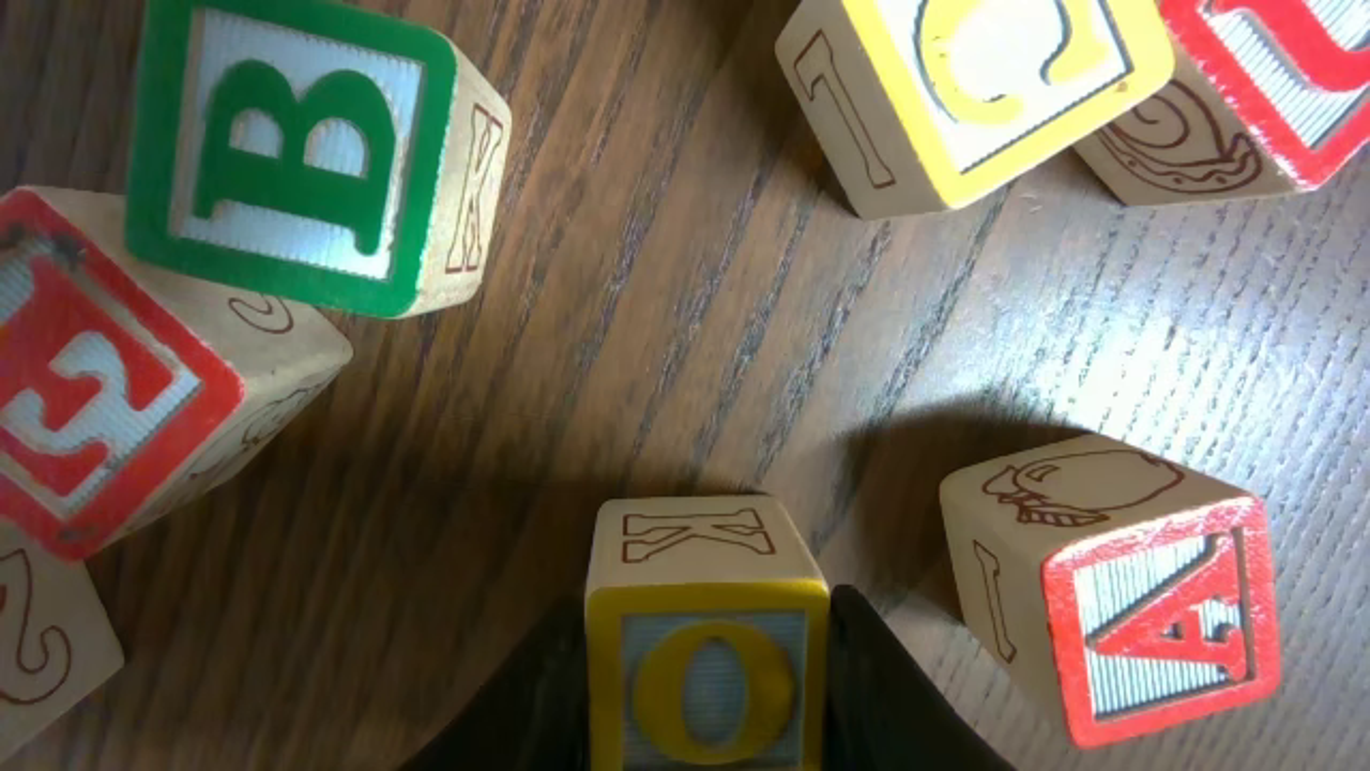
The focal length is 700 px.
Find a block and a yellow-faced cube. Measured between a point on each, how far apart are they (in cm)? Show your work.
Block: pixel (315, 202), depth ≈ 7.1 cm
Yellow-faced cube: pixel (949, 86), depth ≈ 7.3 cm
Offset across the image ≈ 6.7 cm
Depth offset = 7.3 - 7.1 = 0.2 cm
Distance = √(offset across the image² + depth offset²) = √(6.7² + 0.2²) = 6.7 cm
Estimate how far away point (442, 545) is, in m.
0.110
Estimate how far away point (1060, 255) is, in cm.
10.9
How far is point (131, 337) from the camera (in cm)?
7.2
